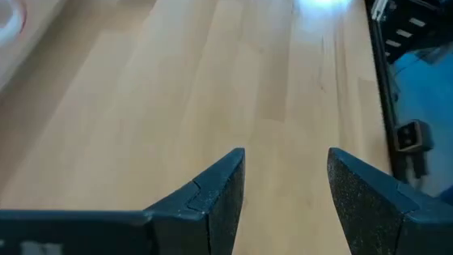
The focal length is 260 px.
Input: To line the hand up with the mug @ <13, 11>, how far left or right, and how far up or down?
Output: left 23 cm; up 6 cm
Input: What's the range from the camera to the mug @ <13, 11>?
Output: 23 cm
